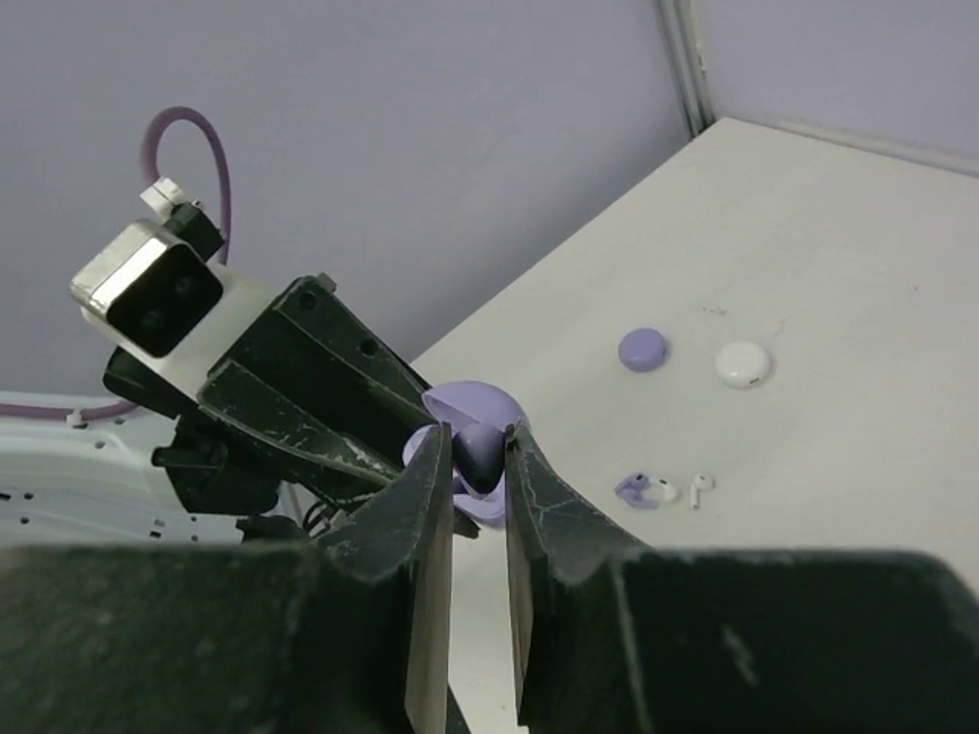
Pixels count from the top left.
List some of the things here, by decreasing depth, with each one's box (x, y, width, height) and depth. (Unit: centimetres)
purple round disc: [618, 327, 49, 45]; 61.9 cm
small white plastic piece: [716, 341, 56, 47]; 56.0 cm
small white plastic piece: [690, 474, 24, 35]; 51.3 cm
small white plastic piece: [139, 177, 51, 43]; 24.4 cm

